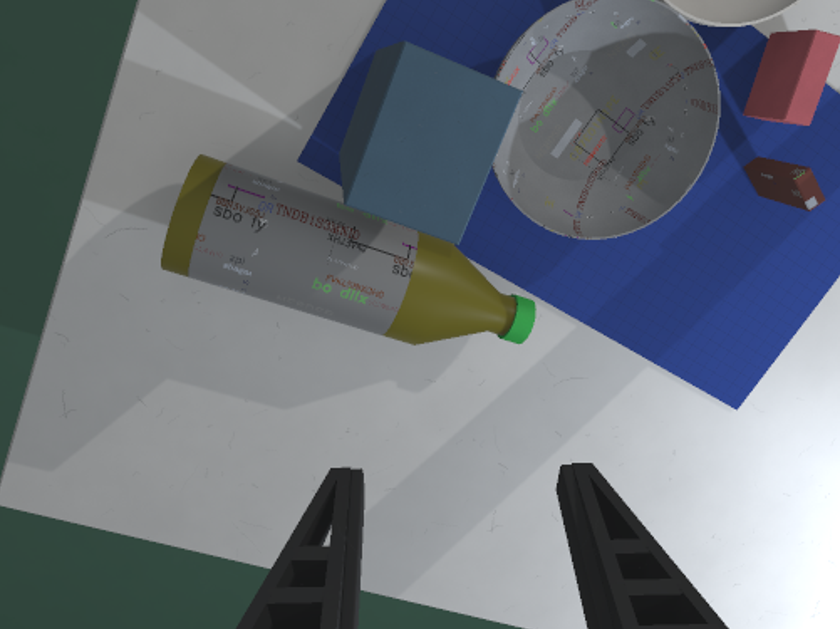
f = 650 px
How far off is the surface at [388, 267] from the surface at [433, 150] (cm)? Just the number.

12

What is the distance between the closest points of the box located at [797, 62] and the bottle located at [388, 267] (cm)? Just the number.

19

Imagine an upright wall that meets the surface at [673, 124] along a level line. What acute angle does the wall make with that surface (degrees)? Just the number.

45

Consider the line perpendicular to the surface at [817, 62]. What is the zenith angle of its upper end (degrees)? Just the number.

0

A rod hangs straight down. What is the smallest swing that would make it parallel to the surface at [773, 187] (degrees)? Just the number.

0

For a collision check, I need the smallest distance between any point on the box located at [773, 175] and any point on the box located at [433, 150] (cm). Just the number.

21

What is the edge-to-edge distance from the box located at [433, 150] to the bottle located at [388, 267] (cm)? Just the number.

2

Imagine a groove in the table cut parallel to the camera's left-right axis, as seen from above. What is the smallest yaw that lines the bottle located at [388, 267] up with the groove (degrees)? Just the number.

21

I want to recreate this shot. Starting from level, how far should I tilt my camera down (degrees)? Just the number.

67

